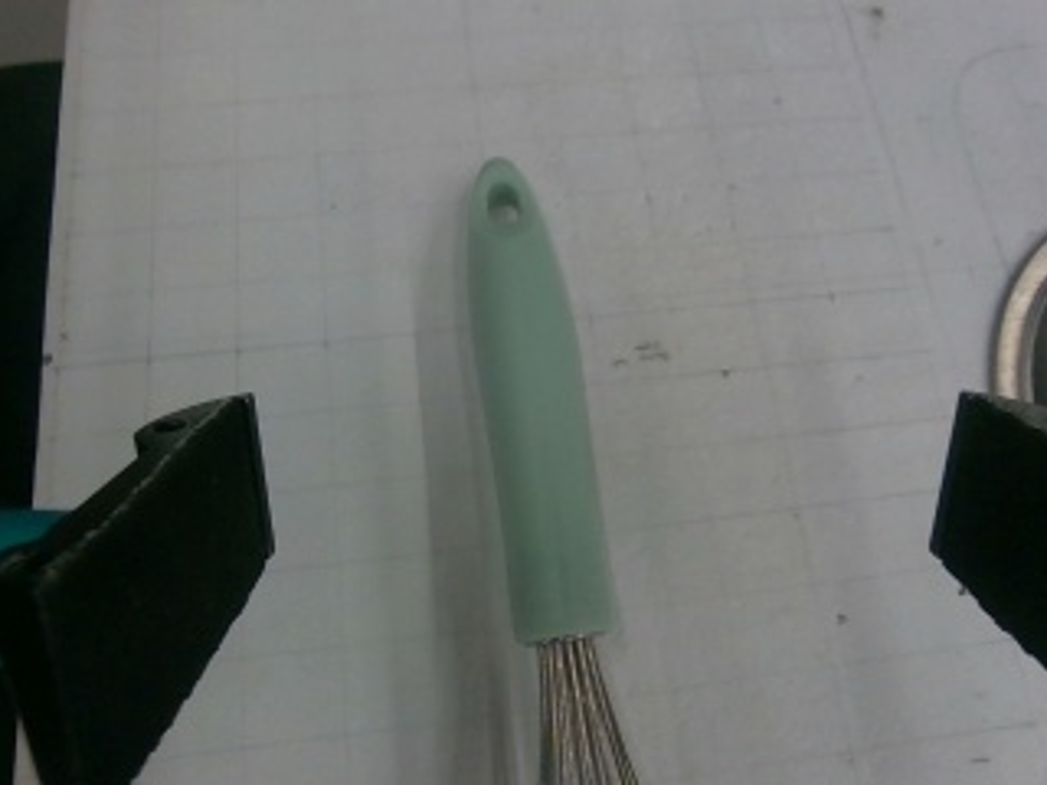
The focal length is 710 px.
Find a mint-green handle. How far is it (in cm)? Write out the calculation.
Location: (521, 312)
Endpoints: (485, 406), (582, 392)
Size in the image = sqrt((582 - 485)**2 + (406 - 392)**2) = 98 px
Physical size ~ 2.4 cm
Distance = focal length * physical size / size in the image = 710 * 2.4 / 98 = 17.4 cm
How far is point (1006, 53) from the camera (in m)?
0.234
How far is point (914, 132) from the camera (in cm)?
22.3
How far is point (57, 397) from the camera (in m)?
0.186
